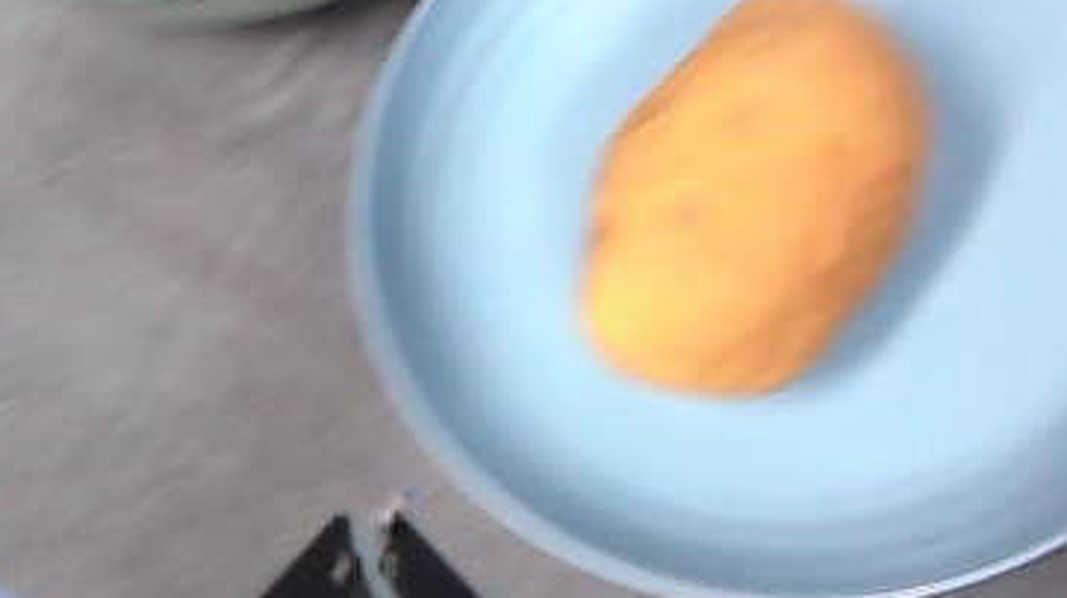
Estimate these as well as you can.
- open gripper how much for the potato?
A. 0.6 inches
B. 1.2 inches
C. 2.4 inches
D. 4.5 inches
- C
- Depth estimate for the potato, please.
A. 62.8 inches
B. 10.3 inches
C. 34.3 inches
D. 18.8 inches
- B
